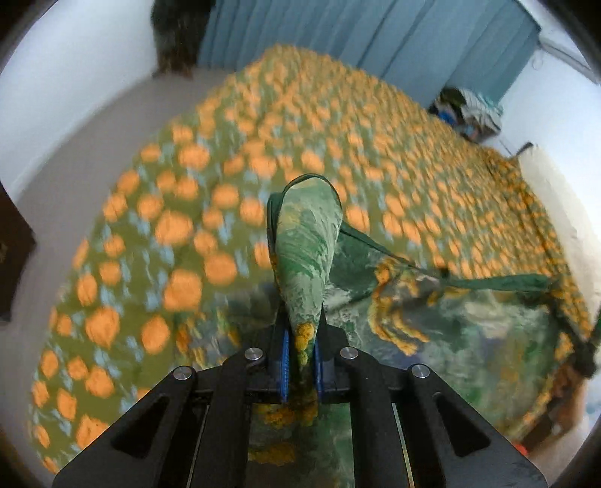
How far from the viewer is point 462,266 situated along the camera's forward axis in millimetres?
426

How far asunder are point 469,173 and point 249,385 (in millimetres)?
1212

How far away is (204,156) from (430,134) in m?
1.035

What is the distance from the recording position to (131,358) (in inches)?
6.29

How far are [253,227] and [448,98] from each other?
239.3 cm

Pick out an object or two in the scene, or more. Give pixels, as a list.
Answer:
- large green garment (470,330)

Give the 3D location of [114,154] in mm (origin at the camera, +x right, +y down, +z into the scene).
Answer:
(-949, -481, 829)

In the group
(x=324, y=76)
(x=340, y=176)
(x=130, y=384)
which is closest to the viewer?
(x=130, y=384)

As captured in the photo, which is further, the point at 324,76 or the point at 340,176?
the point at 324,76

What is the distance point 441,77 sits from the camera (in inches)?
54.57

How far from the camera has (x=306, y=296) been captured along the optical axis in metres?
0.090

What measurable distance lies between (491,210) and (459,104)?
5.358 feet

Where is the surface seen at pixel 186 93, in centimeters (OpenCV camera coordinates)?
(-83.5, -114.2, 127.6)

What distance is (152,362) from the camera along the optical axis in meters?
0.167

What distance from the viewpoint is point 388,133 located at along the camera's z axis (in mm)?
641

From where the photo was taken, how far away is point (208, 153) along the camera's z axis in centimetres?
33.0

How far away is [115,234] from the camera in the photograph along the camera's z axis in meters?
0.211

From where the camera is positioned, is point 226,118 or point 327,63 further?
point 327,63
